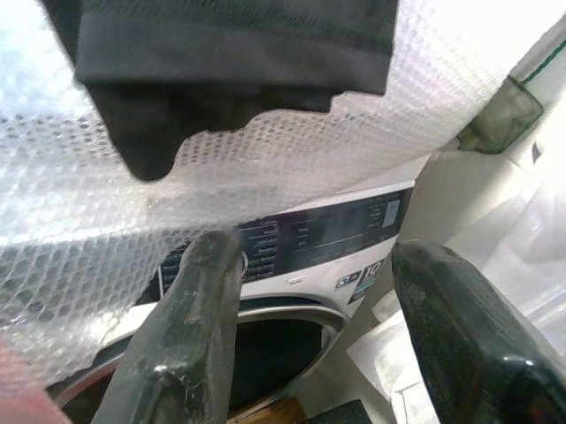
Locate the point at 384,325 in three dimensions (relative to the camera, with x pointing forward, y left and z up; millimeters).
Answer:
(573, -155, -181)

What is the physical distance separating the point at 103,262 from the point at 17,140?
9.4cm

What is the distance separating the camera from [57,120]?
166 millimetres

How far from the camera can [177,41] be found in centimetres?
11.8

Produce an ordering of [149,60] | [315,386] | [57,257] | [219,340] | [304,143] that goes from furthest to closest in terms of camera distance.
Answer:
[315,386] → [304,143] → [57,257] → [149,60] → [219,340]

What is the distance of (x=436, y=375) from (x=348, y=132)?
0.216m

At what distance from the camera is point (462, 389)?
0.212 ft

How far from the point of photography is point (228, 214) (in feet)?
0.977

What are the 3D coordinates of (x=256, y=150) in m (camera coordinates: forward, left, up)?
(0.251, 0.021, 0.043)

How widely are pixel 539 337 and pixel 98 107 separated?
14.3 centimetres

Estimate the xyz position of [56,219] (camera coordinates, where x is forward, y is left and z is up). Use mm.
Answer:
(198, 129, -4)

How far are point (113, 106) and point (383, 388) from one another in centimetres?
57.3

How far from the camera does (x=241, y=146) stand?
0.241 meters

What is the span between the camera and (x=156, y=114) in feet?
0.457

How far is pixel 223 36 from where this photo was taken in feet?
0.409

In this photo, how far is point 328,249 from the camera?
0.455m

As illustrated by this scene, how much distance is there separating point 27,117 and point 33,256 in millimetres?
82

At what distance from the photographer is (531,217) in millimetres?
404

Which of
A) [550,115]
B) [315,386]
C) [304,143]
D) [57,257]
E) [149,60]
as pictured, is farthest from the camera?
[315,386]

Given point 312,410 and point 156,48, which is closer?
point 156,48

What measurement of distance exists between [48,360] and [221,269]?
0.215 meters

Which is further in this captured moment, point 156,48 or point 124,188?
point 124,188

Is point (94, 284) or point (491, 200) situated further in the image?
point (491, 200)
